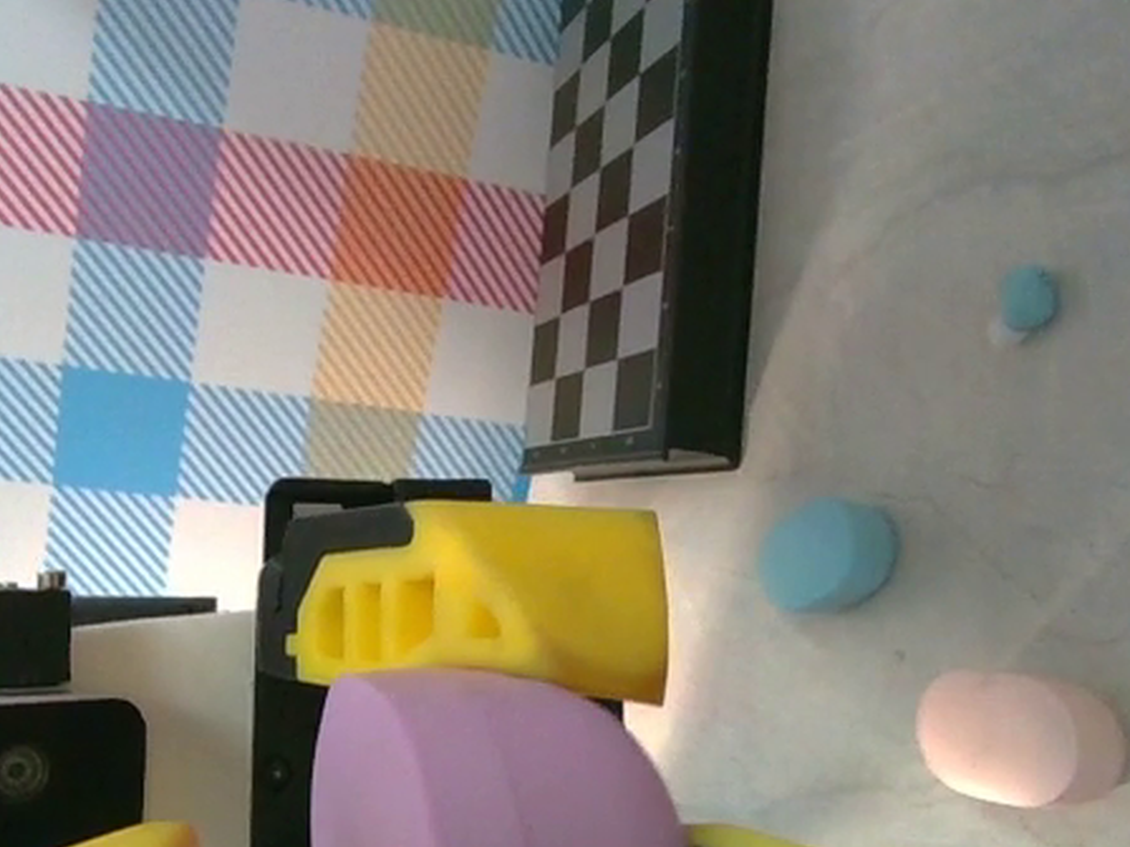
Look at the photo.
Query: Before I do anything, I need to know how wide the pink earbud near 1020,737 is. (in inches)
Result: Around 1.6 inches, I'd say.
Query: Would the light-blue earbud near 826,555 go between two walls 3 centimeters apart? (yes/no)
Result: No
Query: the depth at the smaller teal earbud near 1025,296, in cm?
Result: Maybe 32.7 centimeters.
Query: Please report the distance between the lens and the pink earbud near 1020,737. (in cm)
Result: Looks like 29.4 centimeters.
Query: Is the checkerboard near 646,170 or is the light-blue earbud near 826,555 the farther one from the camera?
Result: Farther: the checkerboard
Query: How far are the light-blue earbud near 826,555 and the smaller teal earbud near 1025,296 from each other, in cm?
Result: They're about 11.6 centimeters apart.
